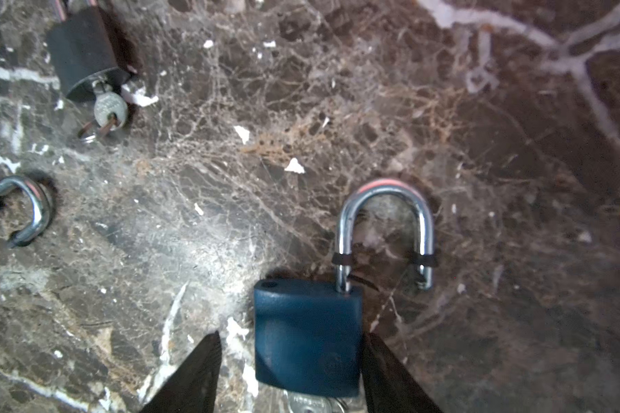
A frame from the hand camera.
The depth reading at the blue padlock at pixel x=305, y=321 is 0.09 metres.
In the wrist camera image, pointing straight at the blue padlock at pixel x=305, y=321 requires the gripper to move up.
